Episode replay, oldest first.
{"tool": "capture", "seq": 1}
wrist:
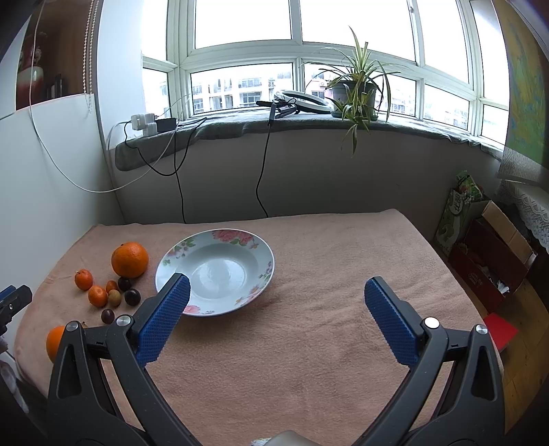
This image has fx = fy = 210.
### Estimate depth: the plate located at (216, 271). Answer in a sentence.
The depth of the plate located at (216, 271) is 311 mm.

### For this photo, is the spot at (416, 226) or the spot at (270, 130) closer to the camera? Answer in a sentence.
Of the spot at (416, 226) and the spot at (270, 130), the one in front from the camera's view is the spot at (270, 130).

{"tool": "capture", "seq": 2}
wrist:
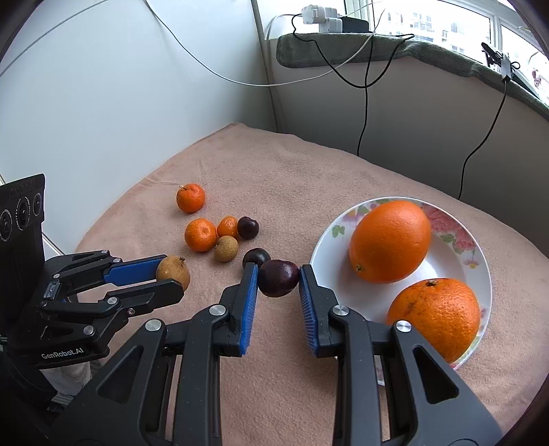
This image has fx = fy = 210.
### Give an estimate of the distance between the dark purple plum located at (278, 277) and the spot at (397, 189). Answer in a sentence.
Taking depth into account, the dark purple plum located at (278, 277) and the spot at (397, 189) are 214 mm apart.

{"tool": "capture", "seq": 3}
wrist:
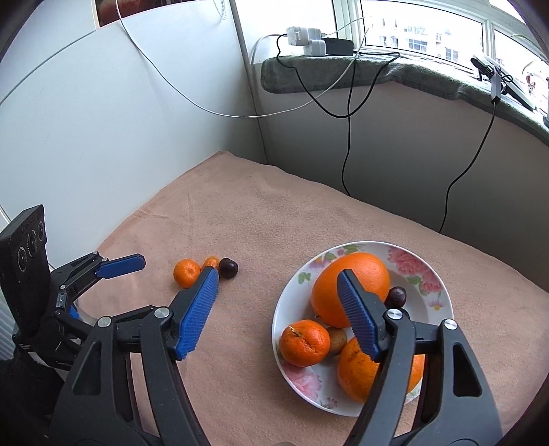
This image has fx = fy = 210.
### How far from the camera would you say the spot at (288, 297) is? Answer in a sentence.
The distance between the lens and the spot at (288, 297) is 191 mm.

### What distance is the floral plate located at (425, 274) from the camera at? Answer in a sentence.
The depth of the floral plate located at (425, 274) is 172 mm.

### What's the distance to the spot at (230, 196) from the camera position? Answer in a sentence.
The depth of the spot at (230, 196) is 357 mm.

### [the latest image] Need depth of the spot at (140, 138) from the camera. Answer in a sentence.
Measured from the camera, the spot at (140, 138) is 320 mm away.

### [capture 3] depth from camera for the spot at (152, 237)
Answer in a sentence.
The spot at (152, 237) sits 318 mm from the camera.

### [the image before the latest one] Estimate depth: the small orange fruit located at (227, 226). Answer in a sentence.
The photo places the small orange fruit located at (227, 226) at a depth of 227 mm.

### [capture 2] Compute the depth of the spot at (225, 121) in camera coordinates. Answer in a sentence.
The spot at (225, 121) appears at a camera distance of 440 mm.

